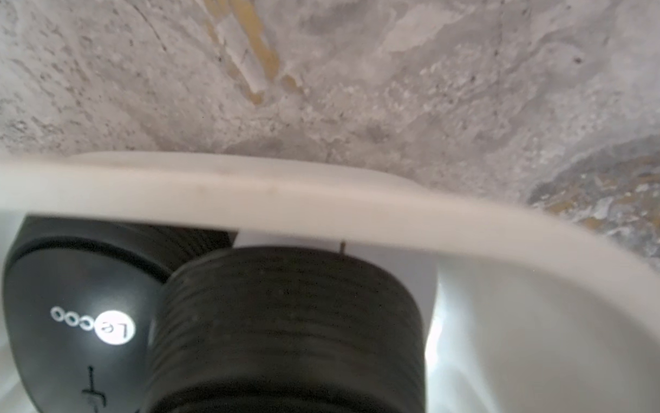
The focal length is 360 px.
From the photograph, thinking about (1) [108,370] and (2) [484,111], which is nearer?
(1) [108,370]

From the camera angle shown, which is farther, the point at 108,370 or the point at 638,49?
the point at 638,49

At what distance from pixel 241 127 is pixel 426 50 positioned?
0.052 meters

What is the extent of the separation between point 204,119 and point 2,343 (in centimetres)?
7.8

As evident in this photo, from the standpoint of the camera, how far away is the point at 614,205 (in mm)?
117

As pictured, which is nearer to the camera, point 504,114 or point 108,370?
point 108,370

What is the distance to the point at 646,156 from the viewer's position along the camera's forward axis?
0.113 m

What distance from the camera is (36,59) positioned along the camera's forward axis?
3.59 inches

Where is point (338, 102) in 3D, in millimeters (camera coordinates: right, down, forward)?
(1, -26, 101)

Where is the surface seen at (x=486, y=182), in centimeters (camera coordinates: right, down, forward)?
(4.3, -0.6, 11.2)

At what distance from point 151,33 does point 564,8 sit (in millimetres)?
104

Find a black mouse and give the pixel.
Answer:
(281, 324)

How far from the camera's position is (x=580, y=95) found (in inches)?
4.18

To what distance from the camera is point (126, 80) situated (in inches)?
3.74

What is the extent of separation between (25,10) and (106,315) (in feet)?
0.259

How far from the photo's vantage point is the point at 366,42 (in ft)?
0.320

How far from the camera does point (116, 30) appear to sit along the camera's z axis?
0.091 meters

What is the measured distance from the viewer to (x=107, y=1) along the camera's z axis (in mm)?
89
